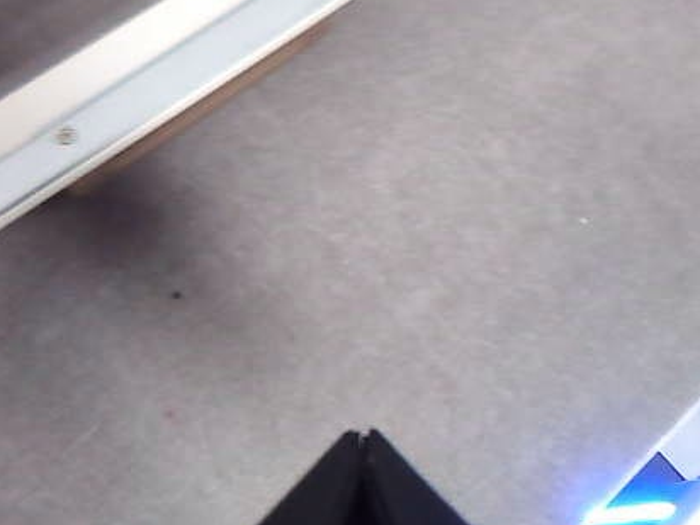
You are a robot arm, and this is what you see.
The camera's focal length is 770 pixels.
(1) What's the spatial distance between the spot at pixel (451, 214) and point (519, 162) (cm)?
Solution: 4.3 centimeters.
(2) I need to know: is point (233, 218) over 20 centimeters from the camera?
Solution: Yes.
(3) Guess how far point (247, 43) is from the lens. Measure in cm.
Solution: 30.7 centimeters.
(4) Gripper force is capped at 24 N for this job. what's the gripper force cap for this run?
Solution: The gripper force cap is 24 N.
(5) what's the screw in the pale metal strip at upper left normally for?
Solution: fastening parts together
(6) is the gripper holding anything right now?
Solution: No, nothing is held in the gripper.
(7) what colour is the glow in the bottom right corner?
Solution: bright blue
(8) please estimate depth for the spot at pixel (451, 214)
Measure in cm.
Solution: 34.7 centimeters.
